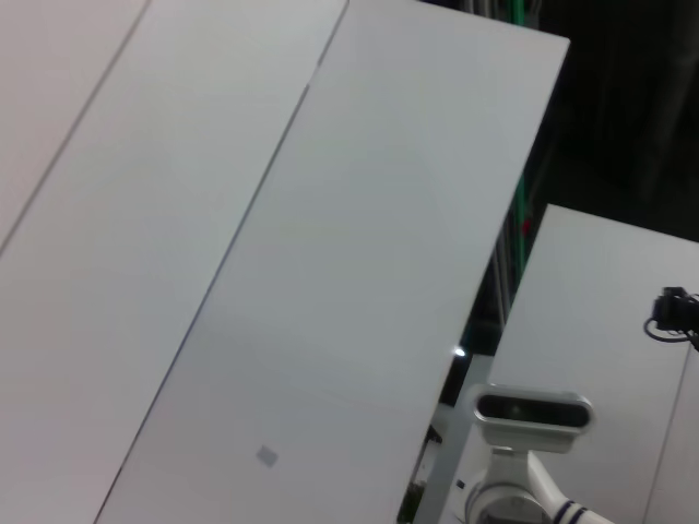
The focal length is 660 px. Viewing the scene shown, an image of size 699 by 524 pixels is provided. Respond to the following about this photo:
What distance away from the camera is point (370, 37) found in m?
1.150

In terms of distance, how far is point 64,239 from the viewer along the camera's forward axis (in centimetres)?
74.5

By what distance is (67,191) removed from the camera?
730 millimetres

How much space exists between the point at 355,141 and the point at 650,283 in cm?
85.9

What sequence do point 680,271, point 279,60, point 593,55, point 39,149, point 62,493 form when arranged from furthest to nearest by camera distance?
point 593,55
point 680,271
point 279,60
point 62,493
point 39,149

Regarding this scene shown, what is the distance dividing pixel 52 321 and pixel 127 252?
0.129m

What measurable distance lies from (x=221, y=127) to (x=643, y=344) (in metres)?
1.075

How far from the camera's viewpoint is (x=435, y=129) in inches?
42.28

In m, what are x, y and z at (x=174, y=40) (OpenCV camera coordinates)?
(-0.204, -0.274, 0.816)

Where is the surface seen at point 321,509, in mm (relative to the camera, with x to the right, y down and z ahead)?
(-28, 336, 921)

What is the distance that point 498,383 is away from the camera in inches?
60.74

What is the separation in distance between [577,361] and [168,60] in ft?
3.690

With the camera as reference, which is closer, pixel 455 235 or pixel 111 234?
pixel 111 234

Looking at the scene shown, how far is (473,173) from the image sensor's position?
1.042m

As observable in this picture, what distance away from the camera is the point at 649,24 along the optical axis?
147.59 inches

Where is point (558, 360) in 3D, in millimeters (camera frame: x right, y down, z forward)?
(495, 218, 1529)

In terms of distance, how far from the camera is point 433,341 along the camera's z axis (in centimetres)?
97.4

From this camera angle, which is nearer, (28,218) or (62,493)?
(28,218)

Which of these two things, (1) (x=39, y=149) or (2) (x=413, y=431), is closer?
(1) (x=39, y=149)

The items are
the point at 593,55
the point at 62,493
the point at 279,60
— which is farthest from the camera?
the point at 593,55

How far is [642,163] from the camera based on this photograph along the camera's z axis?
4.869m

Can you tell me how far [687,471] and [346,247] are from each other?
92.1 centimetres

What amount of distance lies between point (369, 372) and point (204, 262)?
0.300 metres
